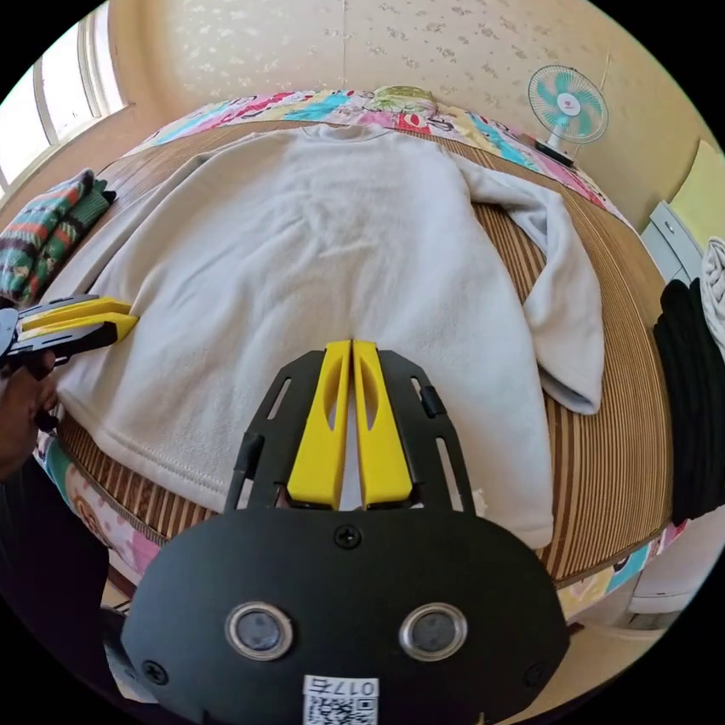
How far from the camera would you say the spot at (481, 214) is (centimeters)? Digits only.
28.8
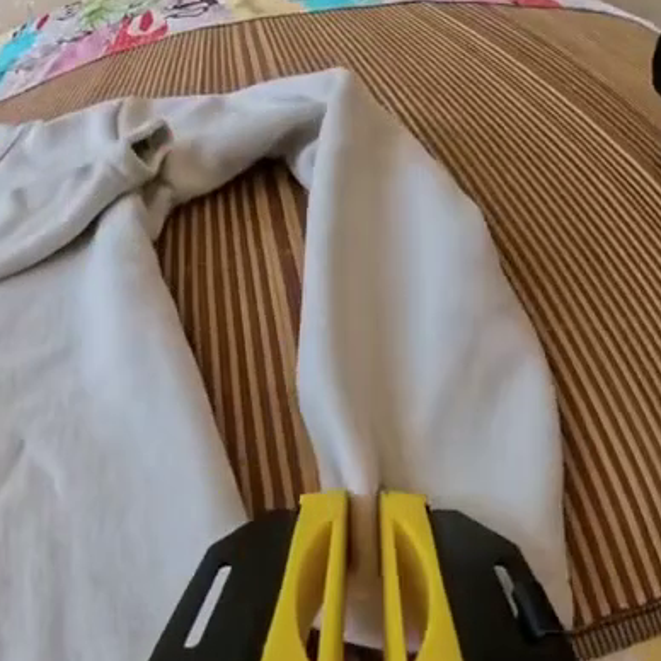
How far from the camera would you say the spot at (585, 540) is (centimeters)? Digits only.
16.3
